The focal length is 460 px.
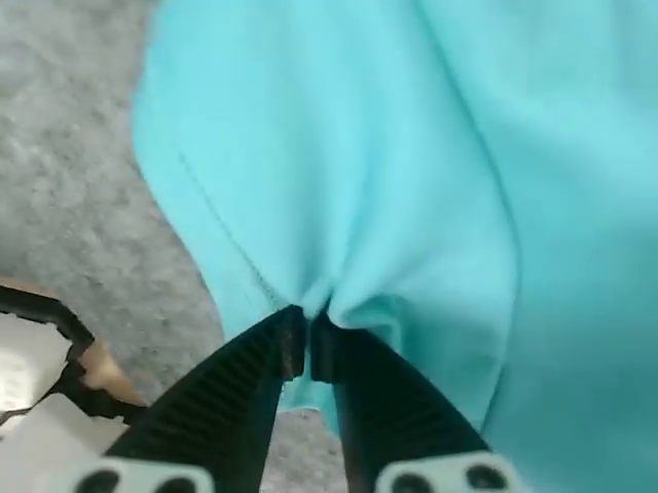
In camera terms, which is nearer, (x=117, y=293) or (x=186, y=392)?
(x=186, y=392)

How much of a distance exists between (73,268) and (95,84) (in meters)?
0.06

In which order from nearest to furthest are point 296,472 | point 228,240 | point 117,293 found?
point 228,240 → point 117,293 → point 296,472

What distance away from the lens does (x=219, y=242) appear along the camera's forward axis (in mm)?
112

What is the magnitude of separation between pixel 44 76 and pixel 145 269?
0.171 ft

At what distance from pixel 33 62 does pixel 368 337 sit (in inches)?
3.86

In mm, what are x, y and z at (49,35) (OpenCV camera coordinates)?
(-58, -43, 94)

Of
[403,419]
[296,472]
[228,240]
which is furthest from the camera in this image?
[296,472]

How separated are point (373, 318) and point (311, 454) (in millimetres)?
69

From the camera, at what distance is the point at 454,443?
0.08 meters

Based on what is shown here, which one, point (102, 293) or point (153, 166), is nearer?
point (153, 166)

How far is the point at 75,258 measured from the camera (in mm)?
133

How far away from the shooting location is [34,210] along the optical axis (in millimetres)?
126

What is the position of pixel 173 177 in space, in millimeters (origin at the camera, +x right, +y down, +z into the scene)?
(-36, -16, 104)

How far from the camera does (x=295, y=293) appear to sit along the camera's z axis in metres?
0.12

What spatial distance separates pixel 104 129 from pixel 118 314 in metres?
0.06

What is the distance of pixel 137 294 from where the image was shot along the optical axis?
13.4cm

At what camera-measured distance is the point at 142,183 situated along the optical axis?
4.31 inches

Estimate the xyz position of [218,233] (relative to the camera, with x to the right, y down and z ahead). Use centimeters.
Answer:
(-2.8, -0.3, 11.0)

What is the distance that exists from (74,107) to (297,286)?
0.06 meters

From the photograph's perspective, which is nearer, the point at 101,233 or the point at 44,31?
the point at 44,31

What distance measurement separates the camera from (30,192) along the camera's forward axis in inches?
4.83

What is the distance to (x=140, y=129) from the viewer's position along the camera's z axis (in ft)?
0.33
